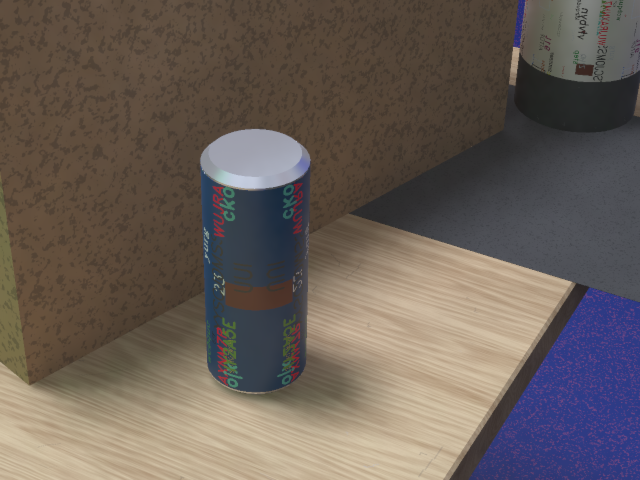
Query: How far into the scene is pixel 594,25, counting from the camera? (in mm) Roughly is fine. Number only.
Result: 872
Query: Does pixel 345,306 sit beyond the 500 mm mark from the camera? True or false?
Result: true
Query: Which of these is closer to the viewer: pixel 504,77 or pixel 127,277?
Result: pixel 127,277
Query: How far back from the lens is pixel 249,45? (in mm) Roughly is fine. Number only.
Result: 694
